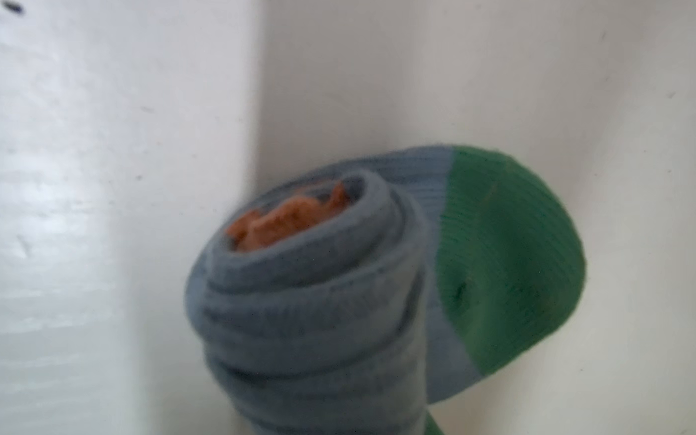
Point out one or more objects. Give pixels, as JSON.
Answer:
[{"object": "light blue sock", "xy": [310, 308]}]

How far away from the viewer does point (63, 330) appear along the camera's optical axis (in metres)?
0.072

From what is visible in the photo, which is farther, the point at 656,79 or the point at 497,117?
the point at 656,79

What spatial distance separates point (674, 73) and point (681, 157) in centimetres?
4.0

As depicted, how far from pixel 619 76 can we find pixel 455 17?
7.0 centimetres

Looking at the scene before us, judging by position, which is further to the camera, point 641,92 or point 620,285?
point 620,285

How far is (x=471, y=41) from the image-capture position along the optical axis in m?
0.089

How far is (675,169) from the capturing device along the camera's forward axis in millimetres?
149

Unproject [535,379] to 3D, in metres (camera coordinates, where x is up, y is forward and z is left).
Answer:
(-0.076, 0.167, -0.093)

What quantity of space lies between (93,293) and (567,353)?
0.200 m

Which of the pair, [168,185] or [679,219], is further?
[679,219]

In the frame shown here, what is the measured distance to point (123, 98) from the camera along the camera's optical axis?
0.063 m

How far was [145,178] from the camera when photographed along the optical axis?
69 millimetres

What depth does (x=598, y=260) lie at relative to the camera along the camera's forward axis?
151 millimetres

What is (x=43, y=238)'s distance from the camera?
2.56 inches

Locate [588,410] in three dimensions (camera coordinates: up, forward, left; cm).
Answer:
(-11.3, 20.9, -14.8)

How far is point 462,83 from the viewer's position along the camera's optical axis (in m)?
0.092

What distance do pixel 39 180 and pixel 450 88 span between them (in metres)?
0.094
